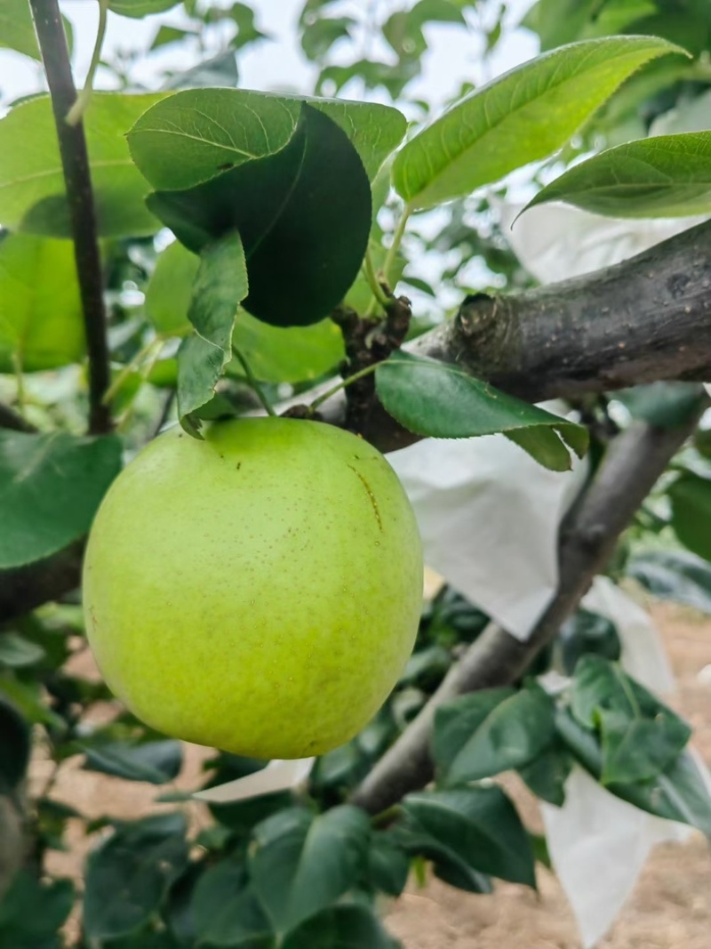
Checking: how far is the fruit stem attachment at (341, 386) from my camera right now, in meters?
~0.306 m

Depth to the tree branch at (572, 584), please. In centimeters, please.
~50.5 cm

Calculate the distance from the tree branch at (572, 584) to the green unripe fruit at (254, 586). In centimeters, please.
~27.0 cm

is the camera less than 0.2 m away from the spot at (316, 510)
no

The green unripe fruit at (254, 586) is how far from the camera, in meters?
~0.262 m

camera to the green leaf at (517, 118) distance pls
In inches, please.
~12.0 in

